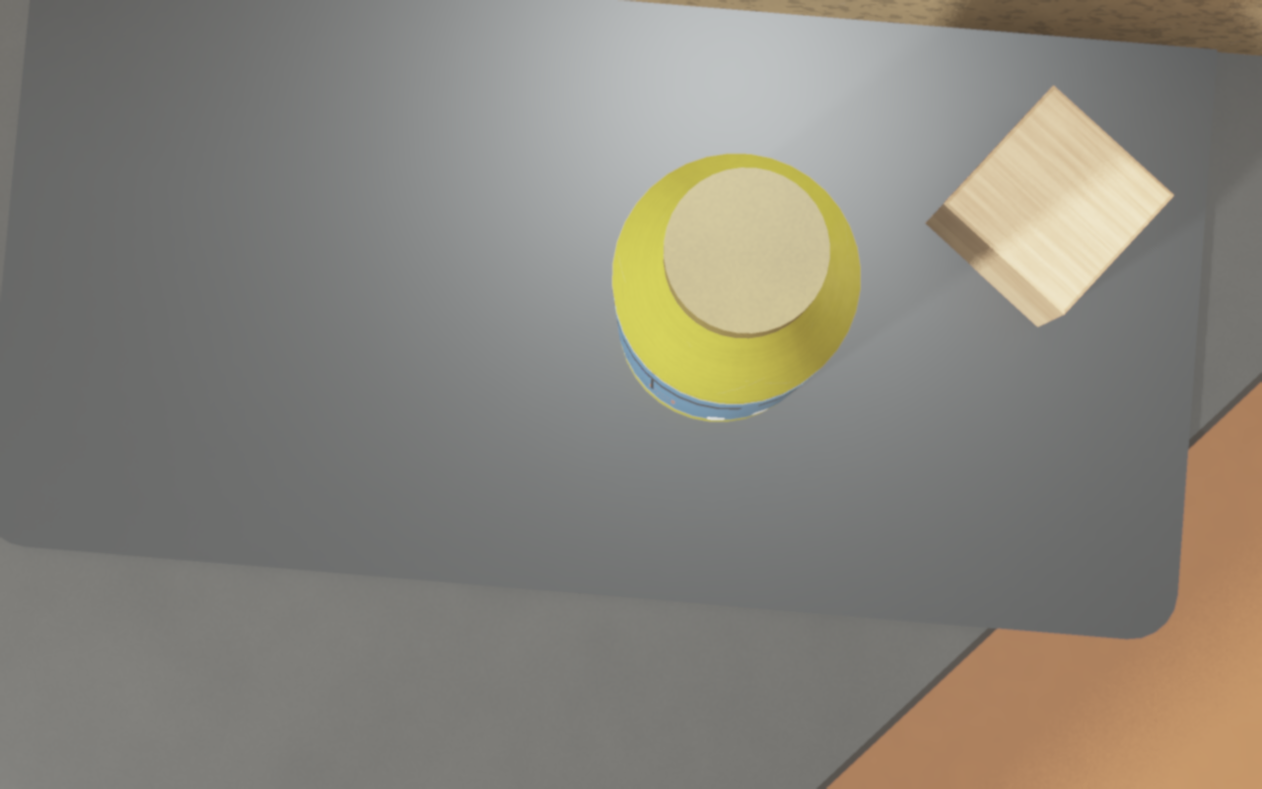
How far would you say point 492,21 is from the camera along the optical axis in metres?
0.577

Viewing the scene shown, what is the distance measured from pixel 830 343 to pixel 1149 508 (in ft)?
0.477

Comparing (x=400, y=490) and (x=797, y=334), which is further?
(x=400, y=490)

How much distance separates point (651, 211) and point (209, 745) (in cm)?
19.9

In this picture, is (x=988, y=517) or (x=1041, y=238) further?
(x=988, y=517)

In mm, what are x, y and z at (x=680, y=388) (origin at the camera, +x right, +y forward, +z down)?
(10, 466, -1)

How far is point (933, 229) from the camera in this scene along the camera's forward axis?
0.572 m

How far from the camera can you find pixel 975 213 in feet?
1.759

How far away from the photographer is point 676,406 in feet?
1.781

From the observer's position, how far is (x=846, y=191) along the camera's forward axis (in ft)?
1.885

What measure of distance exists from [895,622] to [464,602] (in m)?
0.106

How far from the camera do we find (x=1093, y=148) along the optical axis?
0.537m

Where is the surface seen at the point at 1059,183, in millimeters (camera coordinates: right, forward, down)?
(99, 536, -49)

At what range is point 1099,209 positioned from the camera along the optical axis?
53.6 centimetres

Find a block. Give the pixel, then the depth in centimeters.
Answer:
(1049,208), 53.6 centimeters

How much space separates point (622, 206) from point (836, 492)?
88mm

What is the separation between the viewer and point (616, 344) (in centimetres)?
57.3

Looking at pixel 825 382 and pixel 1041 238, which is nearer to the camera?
pixel 1041 238
